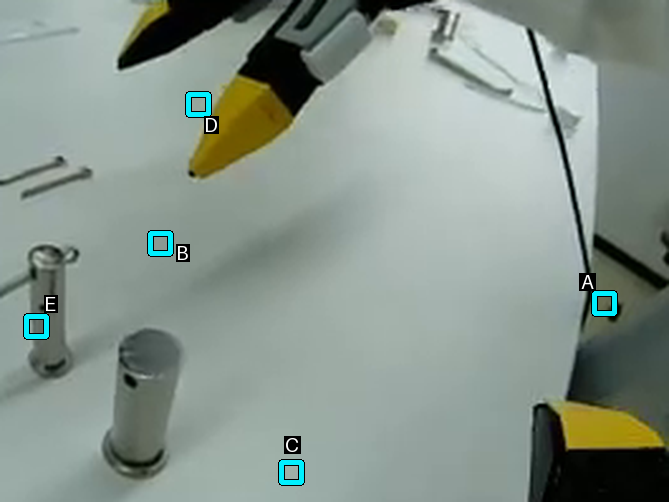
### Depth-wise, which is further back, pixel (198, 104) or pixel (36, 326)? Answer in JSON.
{"answer": "pixel (198, 104)"}

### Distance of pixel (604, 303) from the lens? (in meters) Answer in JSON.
{"answer_m": 1.950}

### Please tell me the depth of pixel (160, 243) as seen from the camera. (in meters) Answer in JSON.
{"answer_m": 0.288}

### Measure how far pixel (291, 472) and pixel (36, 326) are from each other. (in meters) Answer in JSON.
{"answer_m": 0.118}

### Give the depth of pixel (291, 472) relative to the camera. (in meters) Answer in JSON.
{"answer_m": 0.208}

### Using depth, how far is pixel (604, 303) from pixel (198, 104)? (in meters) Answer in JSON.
{"answer_m": 1.967}

